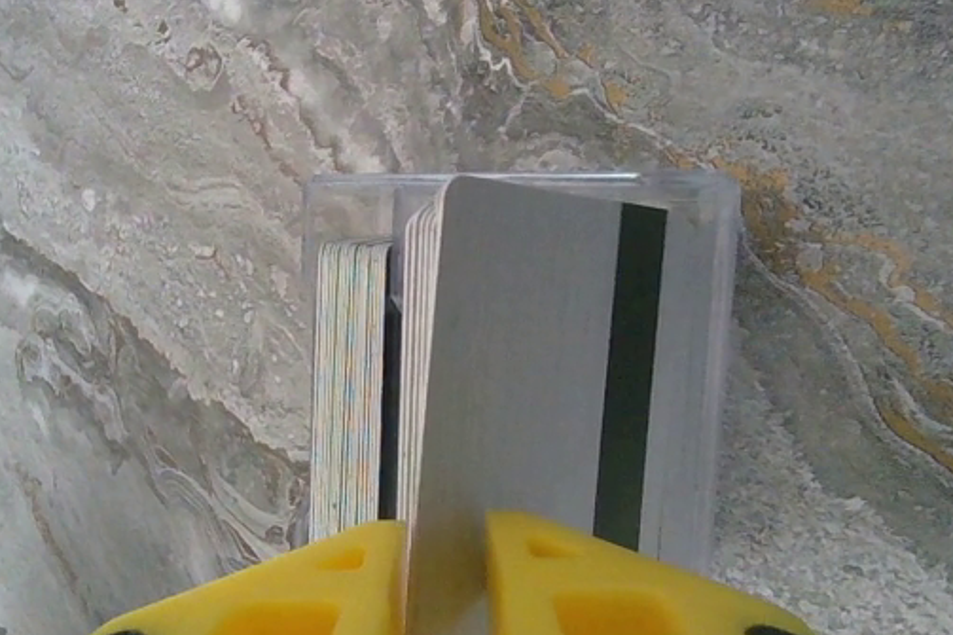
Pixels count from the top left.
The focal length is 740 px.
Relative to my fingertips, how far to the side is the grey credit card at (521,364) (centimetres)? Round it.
right 1 centimetre
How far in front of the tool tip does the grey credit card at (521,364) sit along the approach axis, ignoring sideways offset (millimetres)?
14 millimetres
